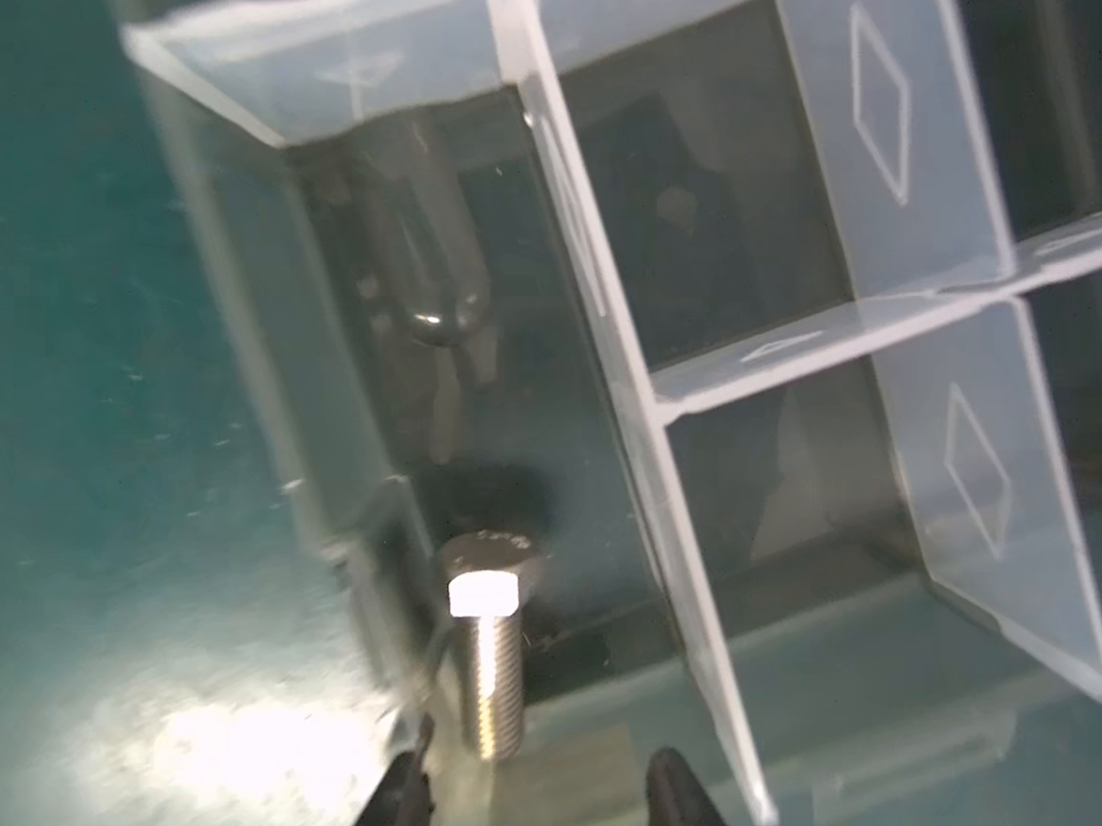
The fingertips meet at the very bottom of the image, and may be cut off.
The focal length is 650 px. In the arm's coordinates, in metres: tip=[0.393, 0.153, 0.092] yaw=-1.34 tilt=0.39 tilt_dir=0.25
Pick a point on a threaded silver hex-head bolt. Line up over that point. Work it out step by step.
Threaded silver hex-head bolt: at (486, 653)
Going straight down, the gripper lands at: (523, 628)
Offset right in the picture ≈ -0.008 m
Offset up in the picture ≈ -0.005 m
Picture right, in the arm's axes = (cos(yaw), sin(yaw)) = (cos(-1.34), sin(-1.34)) = (0.229, -0.973)
Picture up, in the arm's axes = (-sin(yaw), cos(yaw)) = (0.973, 0.229)
Move = offset right * picture right + offset up * picture up = -0.008 * (0.229, -0.973) + (-0.005) * (0.973, 0.229) = (-0.007, 0.007) m
New position = tip + move = (0.393, 0.153) + (-0.007, 0.007) = (0.386, 0.160) m
Length of the move = sqrt((-0.007)^2 + 0.007^2) = 0.010 m
Lined up to begin with (within 0.02 m)? 0.010 < 0.02, so yes
